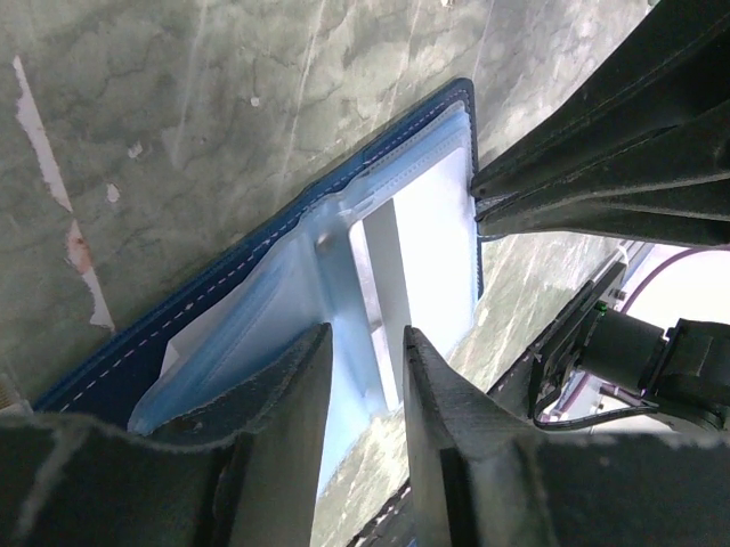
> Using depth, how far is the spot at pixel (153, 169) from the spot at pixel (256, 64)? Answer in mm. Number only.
32
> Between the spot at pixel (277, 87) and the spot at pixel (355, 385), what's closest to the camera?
spot at pixel (277, 87)
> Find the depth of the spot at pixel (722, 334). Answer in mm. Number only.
361
